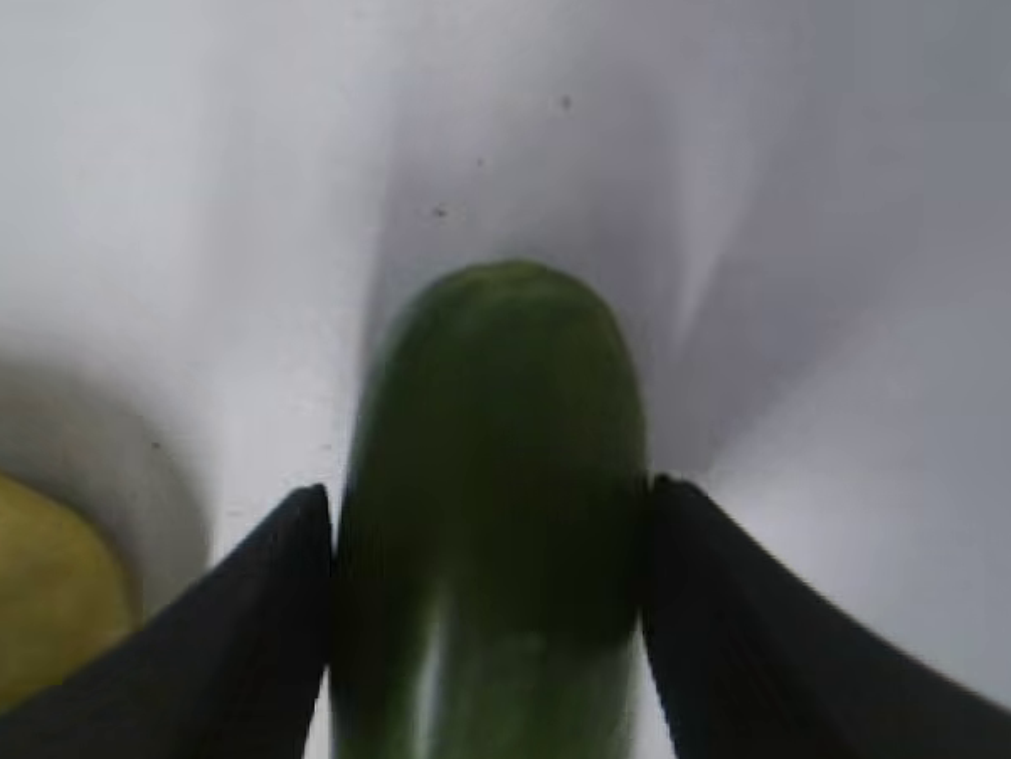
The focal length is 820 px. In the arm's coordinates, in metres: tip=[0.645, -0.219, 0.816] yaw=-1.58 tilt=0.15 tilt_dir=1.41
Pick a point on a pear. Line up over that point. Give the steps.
Pear: pixel (22, 593)
Where the gripper would land: (488, 531)
Gap right in the image ≈ -0.065 m
Gap up in the image ≈ -0.006 m
Image right, in the arm's axes = (cos(yaw), sin(yaw)) = (cos(-1.58), sin(-1.58)) = (-0.009, -1.000)
Image up, in the arm's axes = (-sin(yaw), cos(yaw)) = (1.000, -0.009)
Move = gap right × image right + gap up × image up = -0.065 × (-0.009, -1.000) + (-0.006) × (1.000, -0.009) = (-0.005, 0.065) m
Goal = tip + move = (0.645, -0.219) + (-0.005, 0.065) = (0.640, -0.154) m
Distance to move = √((-0.005)² + 0.065²) = 0.065 m
Lined up before the move (within 0.02 m)? 0.065 ≥ 0.02, so no
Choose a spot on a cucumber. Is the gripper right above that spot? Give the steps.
Cucumber: pixel (493, 357)
Where the gripper would land: (488, 531)
Gap right in the image ≈ 0.001 m
Gap up in the image ≈ 0.029 m
Image right, in the arm's axes = (cos(yaw), sin(yaw)) = (cos(-1.58), sin(-1.58)) = (-0.009, -1.000)
Image up, in the arm's axes = (-sin(yaw), cos(yaw)) = (1.000, -0.009)
Move = gap right × image right + gap up × image up = 0.001 × (-0.009, -1.000) + 0.029 × (1.000, -0.009) = (0.029, -0.001) m
Goal = tip + move = (0.645, -0.219) + (0.029, -0.001) = (0.674, -0.220) m
Distance to move = √(0.029² + (-0.001)²) = 0.029 m
Lined up (within 0.02 m)? 0.029 ≥ 0.02, so no
